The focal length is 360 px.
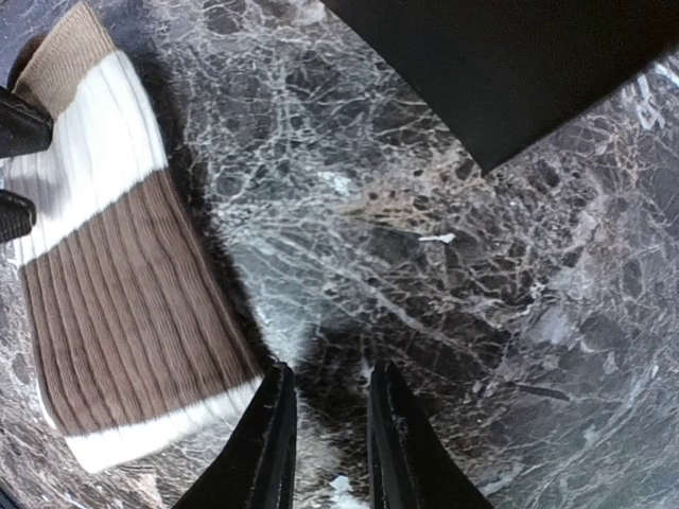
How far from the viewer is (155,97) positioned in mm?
100

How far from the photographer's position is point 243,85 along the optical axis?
0.094 meters

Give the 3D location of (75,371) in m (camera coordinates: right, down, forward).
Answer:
(-0.085, 0.039, 0.097)

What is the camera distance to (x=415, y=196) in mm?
87

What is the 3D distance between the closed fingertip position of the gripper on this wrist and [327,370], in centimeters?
1.4

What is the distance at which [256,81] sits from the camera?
0.306 feet

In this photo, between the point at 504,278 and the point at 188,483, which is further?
the point at 188,483

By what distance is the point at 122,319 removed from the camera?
0.313ft

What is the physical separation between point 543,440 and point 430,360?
45mm

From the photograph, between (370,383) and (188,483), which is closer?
(370,383)

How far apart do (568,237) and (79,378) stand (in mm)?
153

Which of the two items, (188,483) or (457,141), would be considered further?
(188,483)

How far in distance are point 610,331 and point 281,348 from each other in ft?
0.304

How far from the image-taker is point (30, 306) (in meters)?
0.103

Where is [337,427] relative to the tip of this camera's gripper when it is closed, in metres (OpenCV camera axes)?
(0.001, 0.019, 0.014)

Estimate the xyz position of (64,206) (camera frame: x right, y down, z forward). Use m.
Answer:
(-0.089, -0.017, 0.099)

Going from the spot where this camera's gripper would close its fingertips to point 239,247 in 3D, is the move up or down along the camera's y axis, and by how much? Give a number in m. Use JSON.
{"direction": "up", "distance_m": 0.032}

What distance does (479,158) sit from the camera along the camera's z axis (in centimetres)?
7.9

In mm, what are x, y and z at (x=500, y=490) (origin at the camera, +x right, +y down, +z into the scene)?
(52, 72, 86)

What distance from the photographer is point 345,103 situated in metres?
0.089

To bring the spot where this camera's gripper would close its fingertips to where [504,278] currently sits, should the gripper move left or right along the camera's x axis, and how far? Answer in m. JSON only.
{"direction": "right", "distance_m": 0.043}

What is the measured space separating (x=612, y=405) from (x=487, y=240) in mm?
66

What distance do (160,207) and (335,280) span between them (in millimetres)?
52

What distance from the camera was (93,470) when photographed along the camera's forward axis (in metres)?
0.095

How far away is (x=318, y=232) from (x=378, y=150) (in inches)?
1.02
